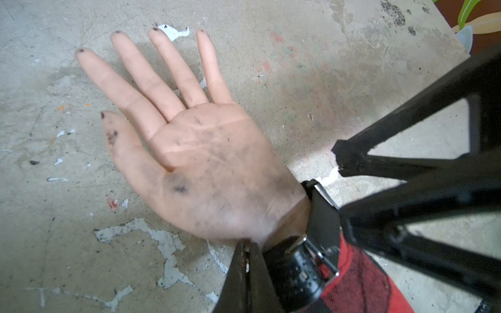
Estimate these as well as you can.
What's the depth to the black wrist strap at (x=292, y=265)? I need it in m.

The camera sees the black wrist strap at (x=292, y=265) at a depth of 0.087 meters.

